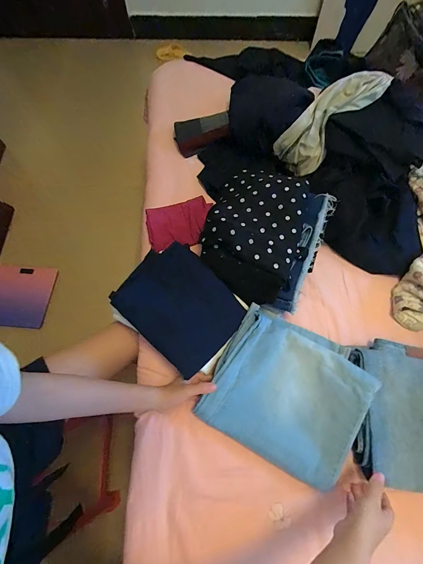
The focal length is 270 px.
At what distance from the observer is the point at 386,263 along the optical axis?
2.087 feet

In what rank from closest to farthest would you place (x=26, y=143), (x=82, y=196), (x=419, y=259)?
(x=419, y=259)
(x=26, y=143)
(x=82, y=196)

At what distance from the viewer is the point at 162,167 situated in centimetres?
82.1

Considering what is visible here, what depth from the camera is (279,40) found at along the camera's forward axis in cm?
168.1

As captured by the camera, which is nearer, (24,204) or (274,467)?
(274,467)

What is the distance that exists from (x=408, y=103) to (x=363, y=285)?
427mm

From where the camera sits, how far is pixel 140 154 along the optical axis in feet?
2.980

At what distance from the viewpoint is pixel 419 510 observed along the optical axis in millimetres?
488

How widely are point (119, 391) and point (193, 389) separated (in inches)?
5.04

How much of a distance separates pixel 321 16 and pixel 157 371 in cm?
217.4

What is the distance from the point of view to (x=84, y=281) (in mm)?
1409

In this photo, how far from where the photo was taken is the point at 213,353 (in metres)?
0.506

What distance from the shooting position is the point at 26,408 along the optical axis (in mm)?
376

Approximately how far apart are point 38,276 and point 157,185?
745 mm

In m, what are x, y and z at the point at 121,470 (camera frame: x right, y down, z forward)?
(-0.299, 0.629, 0.885)

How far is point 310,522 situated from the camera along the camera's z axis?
44.9 cm

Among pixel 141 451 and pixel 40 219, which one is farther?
pixel 40 219

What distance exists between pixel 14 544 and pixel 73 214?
1.172 m

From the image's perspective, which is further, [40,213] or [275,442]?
[40,213]

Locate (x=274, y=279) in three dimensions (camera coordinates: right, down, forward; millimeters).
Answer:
(120, -5, 510)

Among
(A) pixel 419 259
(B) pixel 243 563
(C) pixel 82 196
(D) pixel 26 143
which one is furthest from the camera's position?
(C) pixel 82 196

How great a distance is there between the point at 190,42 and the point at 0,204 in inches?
57.35

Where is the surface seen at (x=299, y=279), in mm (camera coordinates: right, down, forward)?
(182, -6, 552)
